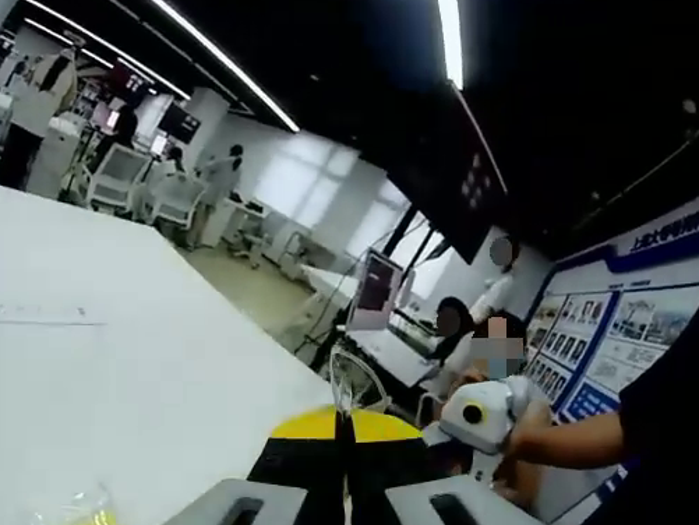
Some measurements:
From where the picture was taken, the white desk near (102, 367) is about 0.30 m away.
Measured from the camera, point (578, 270) is 2.76 m away.
The segment joining point (219, 133) and the white desk near (102, 367) has a length of 6.73 m.
Looking through the camera, point (589, 215) is about 2.58 m away.
Point (193, 394) is at a depth of 0.39 m.
As far as I can tell, point (289, 134) is 5.41 m from the camera.
Point (197, 109) appears at a camera distance of 5.16 m.
Going straight from point (289, 134) to point (589, 215) covers 5.27 m.
